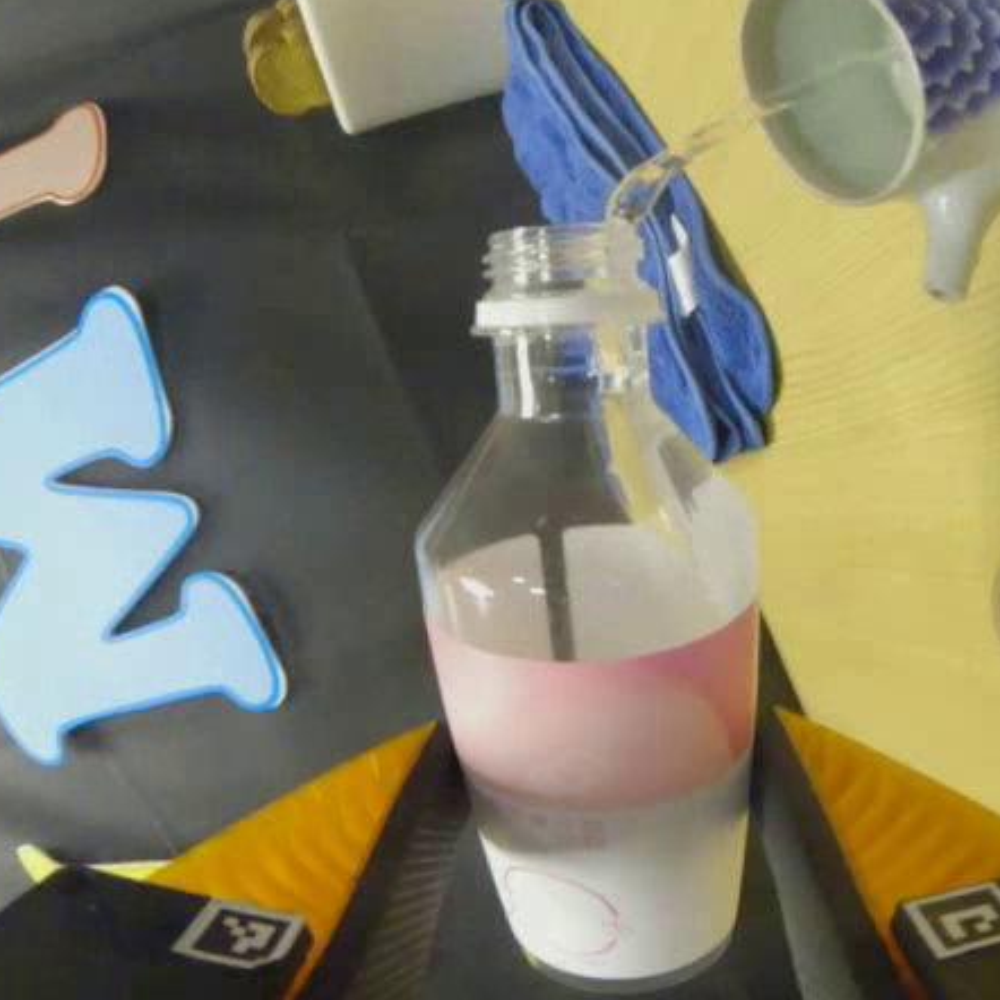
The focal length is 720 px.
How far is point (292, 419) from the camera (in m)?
0.462
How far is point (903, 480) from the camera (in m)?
0.316
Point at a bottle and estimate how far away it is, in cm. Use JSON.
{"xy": [589, 526], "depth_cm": 10.3}
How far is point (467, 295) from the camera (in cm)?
49.4
